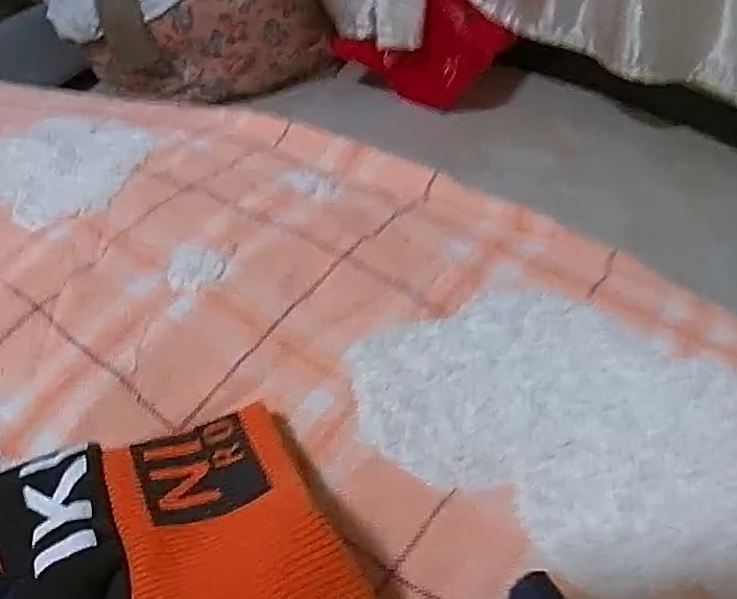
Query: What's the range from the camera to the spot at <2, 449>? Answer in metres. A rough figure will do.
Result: roughly 0.17 metres
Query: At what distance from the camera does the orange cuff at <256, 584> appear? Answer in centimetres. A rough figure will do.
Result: roughly 13 centimetres
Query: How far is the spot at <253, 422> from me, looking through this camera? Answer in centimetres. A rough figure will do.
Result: roughly 17 centimetres
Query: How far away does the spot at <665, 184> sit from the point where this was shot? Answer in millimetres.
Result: roughly 1163 millimetres
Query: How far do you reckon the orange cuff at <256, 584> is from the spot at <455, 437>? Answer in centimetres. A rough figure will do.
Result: roughly 7 centimetres
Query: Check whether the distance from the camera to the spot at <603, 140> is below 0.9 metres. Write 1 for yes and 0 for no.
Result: 0
